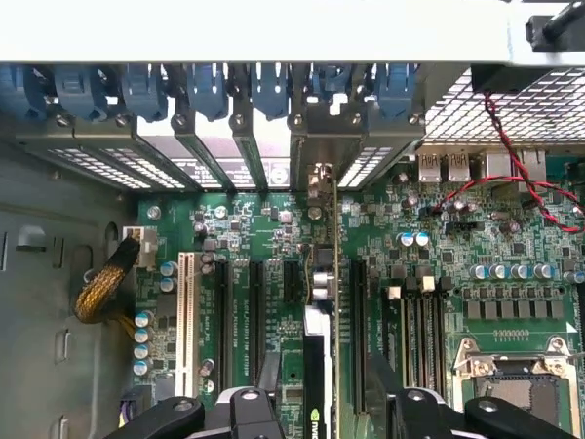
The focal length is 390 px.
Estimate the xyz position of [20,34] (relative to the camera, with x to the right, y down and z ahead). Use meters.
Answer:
(-0.066, -0.045, 0.093)

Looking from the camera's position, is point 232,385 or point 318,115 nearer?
point 318,115

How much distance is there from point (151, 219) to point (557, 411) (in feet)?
0.898

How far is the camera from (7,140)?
136 millimetres

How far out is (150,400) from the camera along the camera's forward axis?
0.224 metres

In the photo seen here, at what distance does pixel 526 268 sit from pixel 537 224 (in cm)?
3.2

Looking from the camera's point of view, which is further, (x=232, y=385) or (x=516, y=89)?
(x=232, y=385)

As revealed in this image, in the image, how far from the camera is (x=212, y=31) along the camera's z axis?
9.4cm

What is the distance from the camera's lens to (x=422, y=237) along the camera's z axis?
233 millimetres

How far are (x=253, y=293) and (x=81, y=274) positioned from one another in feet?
0.308

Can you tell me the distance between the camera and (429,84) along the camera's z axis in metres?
0.135

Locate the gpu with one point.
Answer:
(320,372)

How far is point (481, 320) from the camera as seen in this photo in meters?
0.234

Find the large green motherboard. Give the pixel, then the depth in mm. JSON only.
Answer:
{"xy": [451, 236], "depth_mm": 240}

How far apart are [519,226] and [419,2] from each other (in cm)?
18.4

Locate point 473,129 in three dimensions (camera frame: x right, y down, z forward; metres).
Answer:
(0.090, -0.045, 0.190)

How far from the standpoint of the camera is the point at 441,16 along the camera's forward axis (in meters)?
0.093

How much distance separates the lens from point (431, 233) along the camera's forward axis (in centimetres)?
24.0

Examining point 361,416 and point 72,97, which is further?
point 361,416
